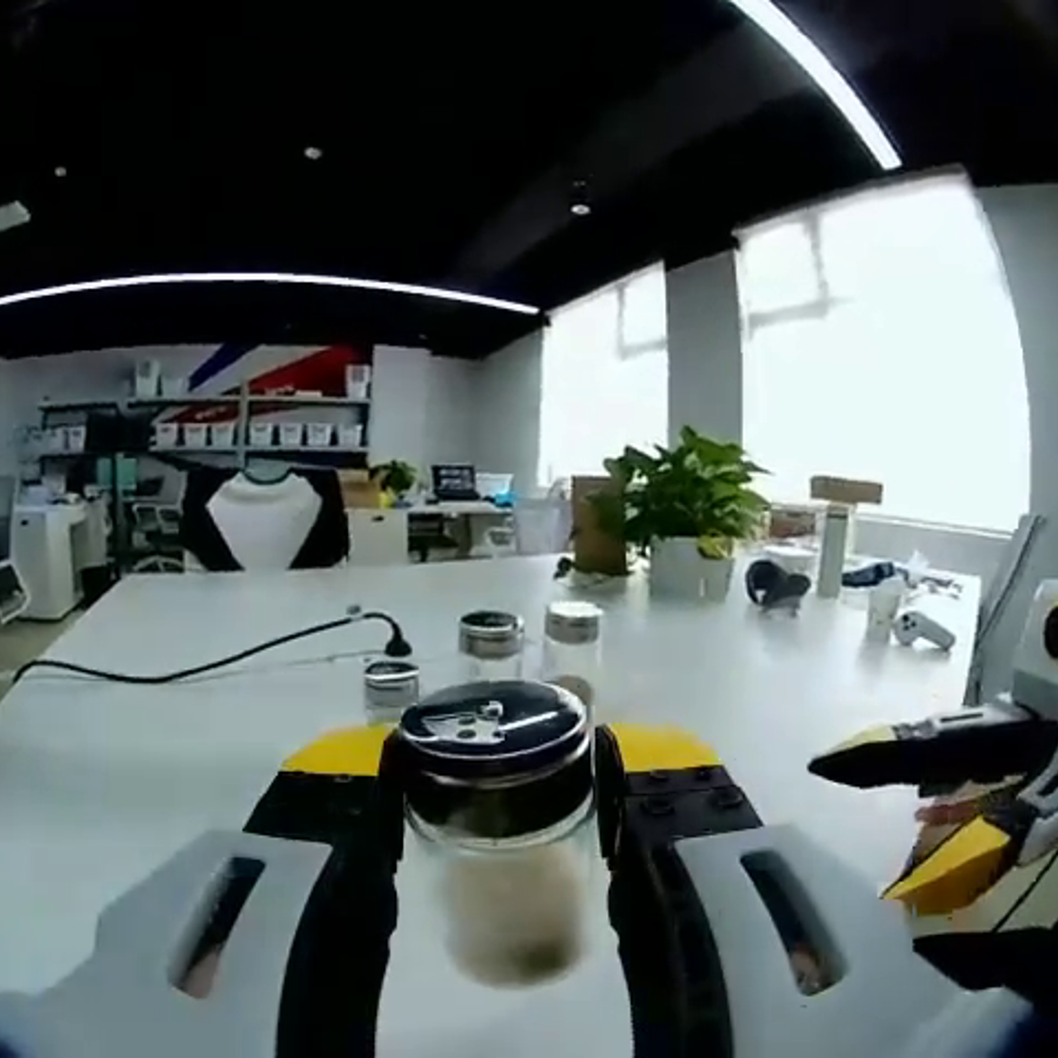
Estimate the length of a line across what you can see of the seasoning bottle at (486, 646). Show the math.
Actual size ~ 5.1 cm
Edge pixels: (459, 646), (523, 646)
Size in the image = 523 - 459 = 64 px
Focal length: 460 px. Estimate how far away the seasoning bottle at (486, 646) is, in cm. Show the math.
Distance from the camera = focal length * actual size / size in the image = 460 * 5.1 / 64 = 36.7 cm
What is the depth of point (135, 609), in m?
0.630
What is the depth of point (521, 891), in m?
0.082
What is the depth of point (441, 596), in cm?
91.6
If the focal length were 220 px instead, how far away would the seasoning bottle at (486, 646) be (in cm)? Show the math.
Distance from the camera = focal length * actual size / size in the image = 220 * 5.1 / 64 = 17.5 cm
